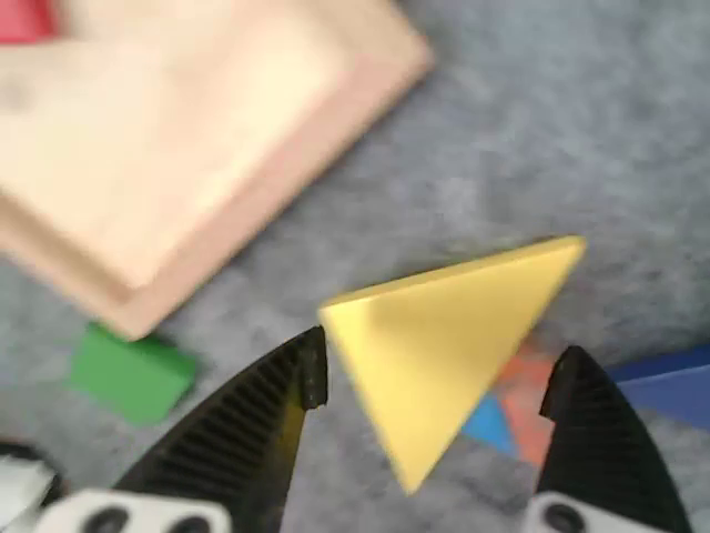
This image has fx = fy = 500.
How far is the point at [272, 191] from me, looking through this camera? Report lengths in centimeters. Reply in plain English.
The photo places the point at [272, 191] at a depth of 11.8 cm.
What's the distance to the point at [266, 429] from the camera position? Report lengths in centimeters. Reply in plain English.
Seen from the camera, the point at [266, 429] lies at a depth of 9.5 cm.
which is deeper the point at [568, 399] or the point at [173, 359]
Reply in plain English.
Looking at the point at [568, 399] and the point at [173, 359], the one further back is the point at [173, 359].
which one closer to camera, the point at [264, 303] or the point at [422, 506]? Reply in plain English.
Between the point at [264, 303] and the point at [422, 506], the one closer to the camera is the point at [264, 303].
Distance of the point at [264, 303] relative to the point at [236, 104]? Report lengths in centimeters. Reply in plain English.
distance from the point at [236, 104] to the point at [264, 303] is roughly 5.9 cm
